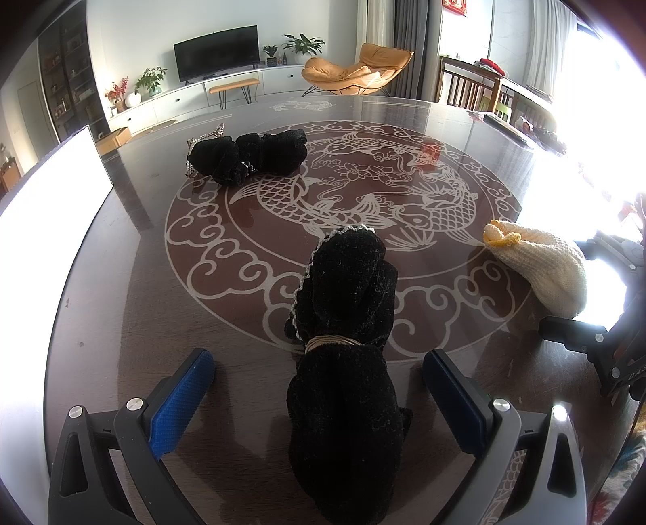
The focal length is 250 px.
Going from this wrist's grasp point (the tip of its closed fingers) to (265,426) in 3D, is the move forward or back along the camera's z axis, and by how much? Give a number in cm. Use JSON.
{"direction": "back", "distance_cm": 3.4}

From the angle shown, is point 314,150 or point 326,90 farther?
point 326,90

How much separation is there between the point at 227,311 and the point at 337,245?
7.7 cm

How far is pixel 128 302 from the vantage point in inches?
5.23

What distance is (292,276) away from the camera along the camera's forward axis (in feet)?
0.474

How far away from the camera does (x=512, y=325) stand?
0.122m

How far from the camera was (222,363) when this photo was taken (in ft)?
0.373

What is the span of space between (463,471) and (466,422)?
0.168 ft

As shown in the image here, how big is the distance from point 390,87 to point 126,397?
2.968m

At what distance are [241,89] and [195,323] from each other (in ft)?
8.859

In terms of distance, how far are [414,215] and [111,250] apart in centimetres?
25.7

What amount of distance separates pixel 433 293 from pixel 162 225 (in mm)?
209

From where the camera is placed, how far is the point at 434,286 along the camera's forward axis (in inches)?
5.51

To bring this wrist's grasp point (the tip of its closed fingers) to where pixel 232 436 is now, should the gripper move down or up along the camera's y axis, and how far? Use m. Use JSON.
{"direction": "down", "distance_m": 0.036}

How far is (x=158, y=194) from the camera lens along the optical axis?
0.682ft

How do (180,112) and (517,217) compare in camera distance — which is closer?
(517,217)

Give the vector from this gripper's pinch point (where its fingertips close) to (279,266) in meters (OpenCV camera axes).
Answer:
(-0.022, -0.043, 0.019)

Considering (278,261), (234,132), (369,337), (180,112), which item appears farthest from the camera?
(180,112)

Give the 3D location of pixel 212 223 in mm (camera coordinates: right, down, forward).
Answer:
(-79, -43, 174)

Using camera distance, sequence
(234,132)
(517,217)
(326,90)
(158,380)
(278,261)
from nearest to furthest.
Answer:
(158,380) → (278,261) → (517,217) → (234,132) → (326,90)

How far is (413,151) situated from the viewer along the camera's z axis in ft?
0.831

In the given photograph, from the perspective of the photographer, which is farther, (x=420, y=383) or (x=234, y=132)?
(x=234, y=132)

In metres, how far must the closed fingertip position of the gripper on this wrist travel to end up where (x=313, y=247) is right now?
0.062

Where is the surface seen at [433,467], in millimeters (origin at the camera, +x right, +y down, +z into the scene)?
(54, 86, 81)

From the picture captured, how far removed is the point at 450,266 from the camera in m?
0.149

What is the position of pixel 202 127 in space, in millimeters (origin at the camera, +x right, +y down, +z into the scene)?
(-192, -257, 329)

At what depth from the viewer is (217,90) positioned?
169.3cm
